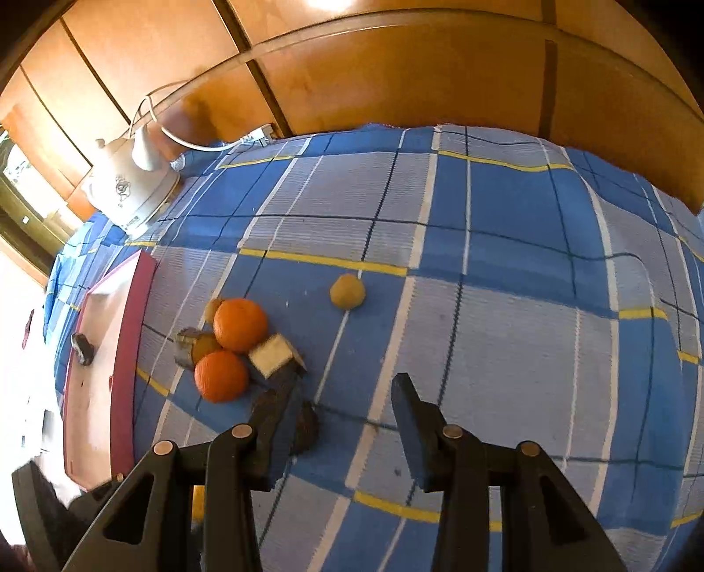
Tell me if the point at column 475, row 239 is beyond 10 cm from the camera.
Yes

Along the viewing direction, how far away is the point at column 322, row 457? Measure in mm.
152 mm

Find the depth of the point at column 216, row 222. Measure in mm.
290 mm

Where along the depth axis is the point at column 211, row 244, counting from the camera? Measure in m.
0.273 m

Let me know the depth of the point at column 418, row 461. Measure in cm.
7.0 cm

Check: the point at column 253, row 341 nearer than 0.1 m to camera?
No

